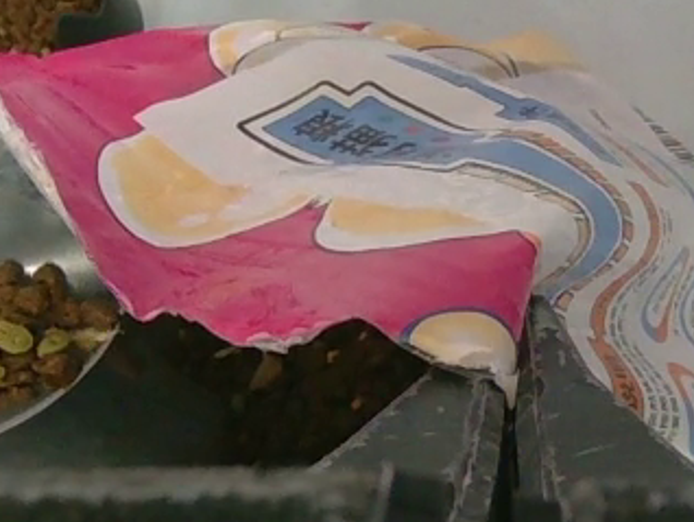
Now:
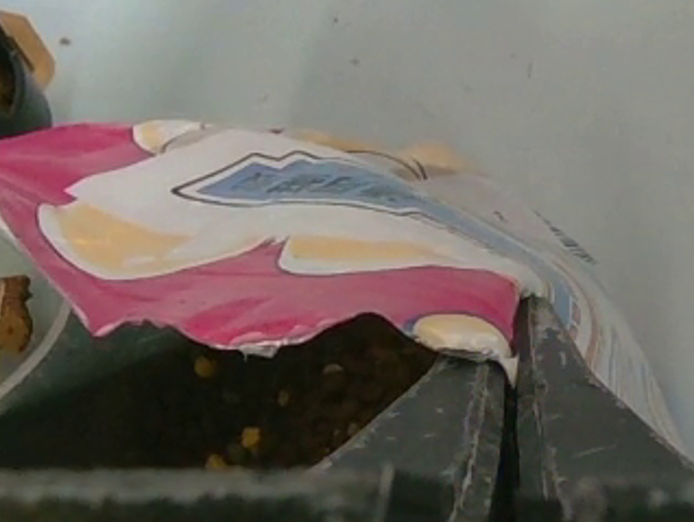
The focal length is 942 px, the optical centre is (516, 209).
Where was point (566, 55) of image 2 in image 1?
out of view
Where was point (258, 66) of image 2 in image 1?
out of view
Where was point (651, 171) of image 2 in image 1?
out of view
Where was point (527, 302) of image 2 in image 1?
on the gripper
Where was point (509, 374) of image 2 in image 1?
on the gripper
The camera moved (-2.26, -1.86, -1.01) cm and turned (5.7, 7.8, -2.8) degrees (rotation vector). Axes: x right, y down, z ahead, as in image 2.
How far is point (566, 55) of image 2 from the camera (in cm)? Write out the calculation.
Match in image 1: out of view, so can't triangulate
Estimated depth ≈ 56.5 cm
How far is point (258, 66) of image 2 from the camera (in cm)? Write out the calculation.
Match in image 1: out of view, so can't triangulate
Estimated depth ≈ 56.4 cm
